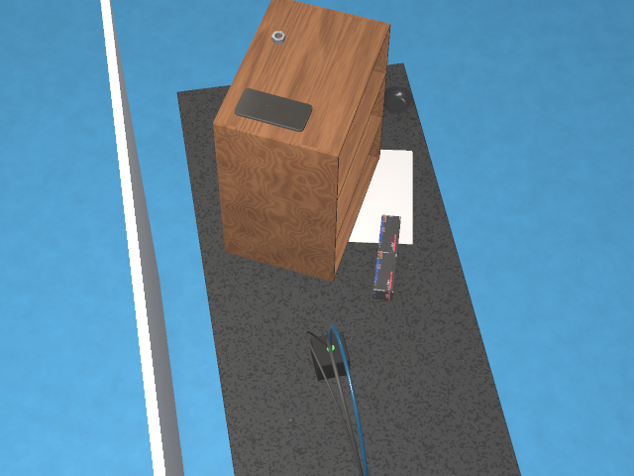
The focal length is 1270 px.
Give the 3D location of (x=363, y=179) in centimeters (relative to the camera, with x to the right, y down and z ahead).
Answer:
(11.2, -14.1, 309.3)

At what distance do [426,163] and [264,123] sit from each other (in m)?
0.66

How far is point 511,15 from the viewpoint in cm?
461.5

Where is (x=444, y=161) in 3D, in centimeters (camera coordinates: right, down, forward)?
(42.4, -25.6, 423.9)

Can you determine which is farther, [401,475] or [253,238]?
[253,238]

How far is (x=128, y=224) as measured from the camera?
99.91 inches

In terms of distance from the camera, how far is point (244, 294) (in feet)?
9.57

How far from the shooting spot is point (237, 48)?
4514 millimetres

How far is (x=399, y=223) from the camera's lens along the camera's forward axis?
9.783 feet

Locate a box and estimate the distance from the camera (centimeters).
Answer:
(386, 258), 292.7 centimeters

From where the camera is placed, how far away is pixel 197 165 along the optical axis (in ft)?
10.25

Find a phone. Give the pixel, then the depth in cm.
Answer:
(273, 110), 260.0 cm

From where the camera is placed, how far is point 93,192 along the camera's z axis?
4.15 metres

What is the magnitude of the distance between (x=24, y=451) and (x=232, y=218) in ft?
3.97

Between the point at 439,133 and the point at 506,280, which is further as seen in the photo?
the point at 439,133

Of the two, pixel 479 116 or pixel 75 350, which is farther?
pixel 479 116

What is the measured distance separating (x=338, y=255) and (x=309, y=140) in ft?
1.54

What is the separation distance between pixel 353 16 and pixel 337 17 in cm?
3.5

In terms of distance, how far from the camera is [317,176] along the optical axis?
103.16 inches
